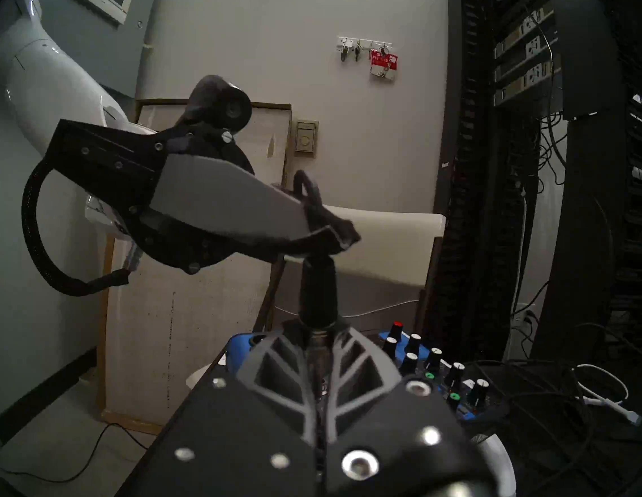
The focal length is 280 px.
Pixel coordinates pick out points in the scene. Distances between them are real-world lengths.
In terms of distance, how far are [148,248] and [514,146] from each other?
119.0cm

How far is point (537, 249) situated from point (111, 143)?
1.411m

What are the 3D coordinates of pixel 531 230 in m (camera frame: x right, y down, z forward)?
(0.853, -0.075, 1.031)

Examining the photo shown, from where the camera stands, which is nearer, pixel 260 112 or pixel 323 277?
pixel 323 277

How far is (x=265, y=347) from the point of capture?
0.091m

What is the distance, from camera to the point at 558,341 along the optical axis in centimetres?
41.8

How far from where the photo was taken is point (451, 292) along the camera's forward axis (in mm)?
1027

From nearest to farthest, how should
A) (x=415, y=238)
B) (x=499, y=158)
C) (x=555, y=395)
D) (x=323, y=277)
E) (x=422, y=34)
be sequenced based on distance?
(x=323, y=277) → (x=555, y=395) → (x=415, y=238) → (x=499, y=158) → (x=422, y=34)

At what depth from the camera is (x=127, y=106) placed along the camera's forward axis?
0.979 m

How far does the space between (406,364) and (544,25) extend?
2.909 ft

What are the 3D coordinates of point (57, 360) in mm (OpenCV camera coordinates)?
(-1077, 455, 896)

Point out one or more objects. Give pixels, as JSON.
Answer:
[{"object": "aux cable", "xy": [317, 289]}]

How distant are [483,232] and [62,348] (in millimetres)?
1724

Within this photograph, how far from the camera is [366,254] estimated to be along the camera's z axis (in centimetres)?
82.5

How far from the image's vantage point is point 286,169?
1.038 meters

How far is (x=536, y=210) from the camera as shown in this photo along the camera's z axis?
1042mm

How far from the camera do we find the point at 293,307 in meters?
1.128
